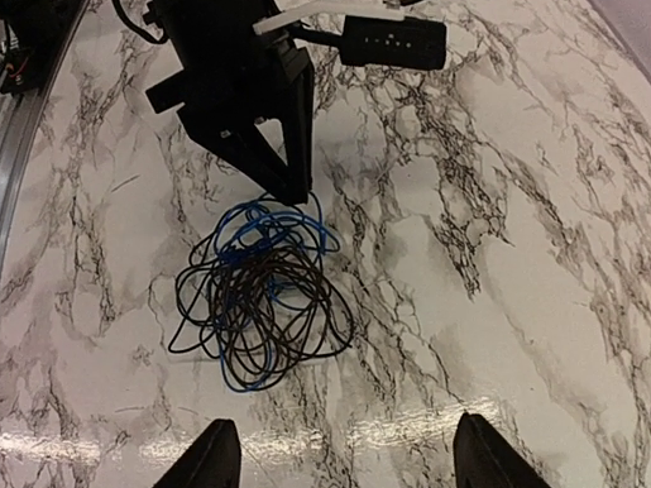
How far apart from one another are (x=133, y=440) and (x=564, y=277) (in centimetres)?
33.4

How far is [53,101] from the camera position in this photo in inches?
15.52

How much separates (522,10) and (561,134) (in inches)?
8.21

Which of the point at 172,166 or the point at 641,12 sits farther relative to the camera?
the point at 641,12

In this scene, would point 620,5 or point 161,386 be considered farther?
point 620,5

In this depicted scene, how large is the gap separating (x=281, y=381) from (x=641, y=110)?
0.459 metres

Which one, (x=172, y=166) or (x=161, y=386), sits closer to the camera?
(x=161, y=386)

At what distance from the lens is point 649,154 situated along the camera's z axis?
0.353 meters

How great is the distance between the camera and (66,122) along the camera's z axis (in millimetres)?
379

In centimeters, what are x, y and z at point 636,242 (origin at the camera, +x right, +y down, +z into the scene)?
(26.9, 0.2, 31.2)

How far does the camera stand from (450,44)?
0.415m

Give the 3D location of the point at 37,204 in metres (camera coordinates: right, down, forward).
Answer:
(-0.263, -0.033, 0.338)

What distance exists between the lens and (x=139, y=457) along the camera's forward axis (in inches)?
9.89

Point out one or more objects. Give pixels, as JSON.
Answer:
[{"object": "cables", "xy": [261, 295]}]

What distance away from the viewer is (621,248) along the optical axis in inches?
12.20

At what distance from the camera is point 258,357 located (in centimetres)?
28.2

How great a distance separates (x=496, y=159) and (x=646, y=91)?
259 millimetres

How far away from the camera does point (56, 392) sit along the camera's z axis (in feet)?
0.878
